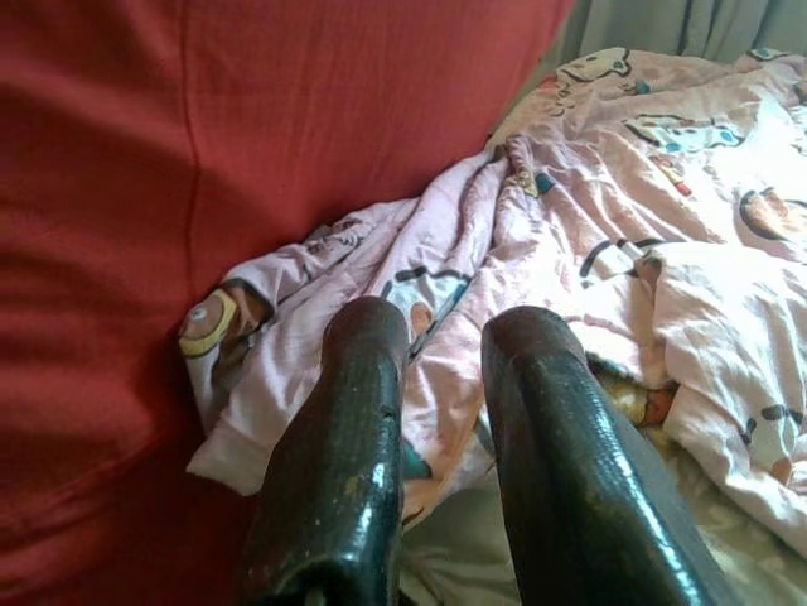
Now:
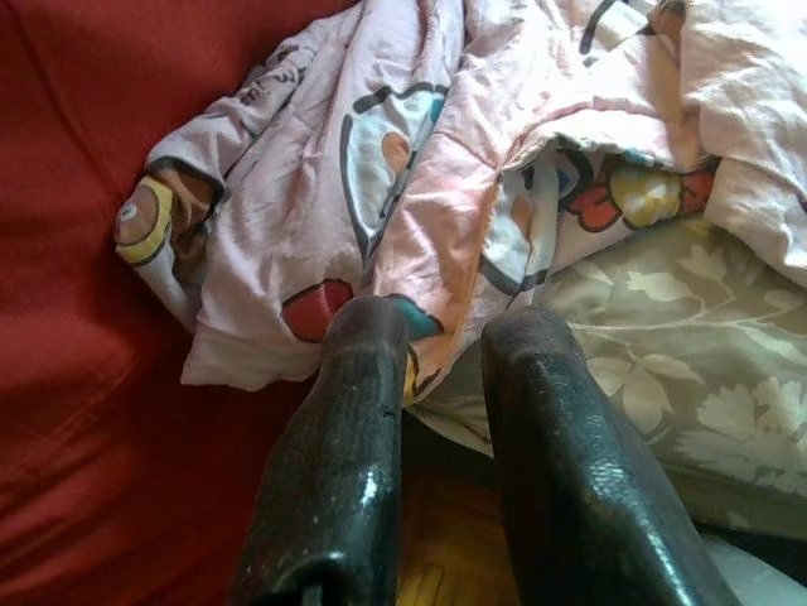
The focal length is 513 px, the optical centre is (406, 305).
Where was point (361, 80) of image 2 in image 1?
[405, 257]
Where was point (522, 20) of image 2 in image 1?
[538, 242]
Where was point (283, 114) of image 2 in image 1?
[337, 267]
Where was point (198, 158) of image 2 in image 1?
[263, 285]
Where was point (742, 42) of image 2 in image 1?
[700, 300]
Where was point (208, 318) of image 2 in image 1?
[231, 417]
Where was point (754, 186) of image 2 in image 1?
[704, 412]
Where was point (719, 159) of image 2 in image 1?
[678, 385]
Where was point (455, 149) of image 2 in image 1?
[469, 327]
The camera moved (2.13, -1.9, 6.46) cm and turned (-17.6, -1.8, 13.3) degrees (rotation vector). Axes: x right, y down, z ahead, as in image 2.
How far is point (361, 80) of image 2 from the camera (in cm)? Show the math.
In image 1: (405, 257)
Lens distortion: small
Without the rotation = (405, 257) rotated by (17.6, 1.8, -13.3) degrees = (390, 89)
Disparity in x = 390 - 361 = 29 px
Pixels from centre = 390 - 406 = -16 px
Depth = (focal length * move right - pixels from centre * move ahead) / disparity = (513 * 2.13 - (-16) * 6.46) / 29 = (1092.69 - (-103.36)) / 29 = 1196.05 / 29 = 41.2 cm
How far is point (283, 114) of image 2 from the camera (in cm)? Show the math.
In image 1: (337, 267)
Lens distortion: small
Without the rotation = (337, 267) rotated by (17.6, 1.8, -13.3) degrees = (323, 118)
Disparity in x = 323 - 283 = 40 px
Pixels from centre = 323 - 406 = -83 px
Depth = (focal length * move right - pixels from centre * move ahead) / disparity = (513 * 2.13 - (-83) * 6.46) / 40 = (1092.69 - (-536.18)) / 40 = 1628.87 / 40 = 40.7 cm
